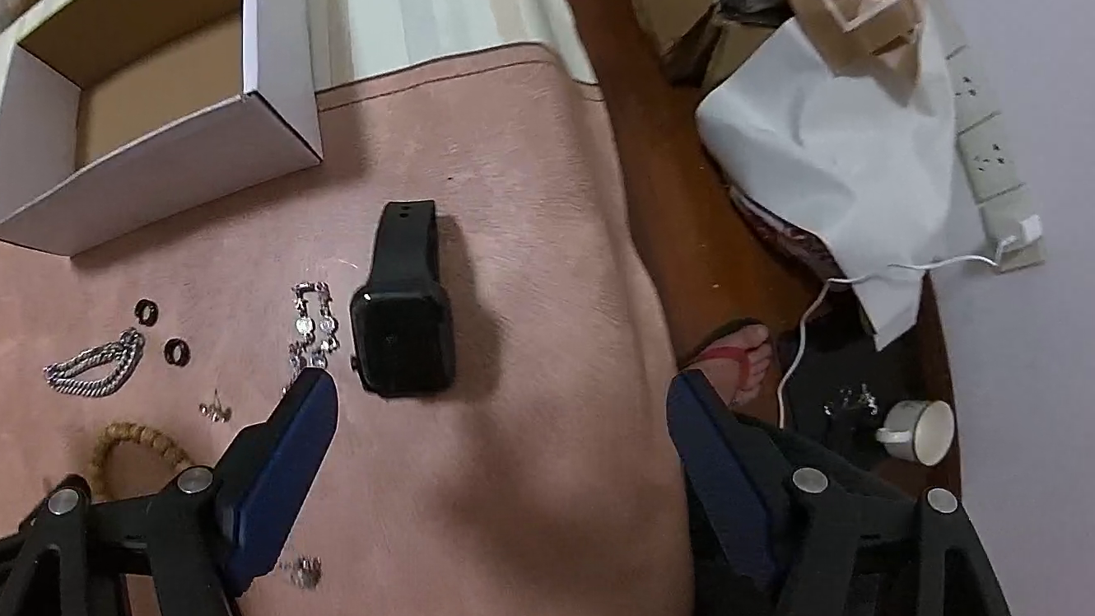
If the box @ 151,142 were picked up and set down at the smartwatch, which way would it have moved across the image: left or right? Right
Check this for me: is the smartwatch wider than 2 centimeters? Yes
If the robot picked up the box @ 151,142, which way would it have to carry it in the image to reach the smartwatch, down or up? Down
